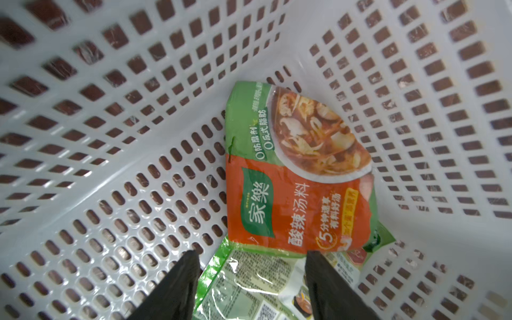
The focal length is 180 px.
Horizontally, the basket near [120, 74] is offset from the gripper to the left.
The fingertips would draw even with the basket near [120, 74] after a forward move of 2 cm.
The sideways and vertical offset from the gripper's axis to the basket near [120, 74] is 6 cm left and 8 cm up.
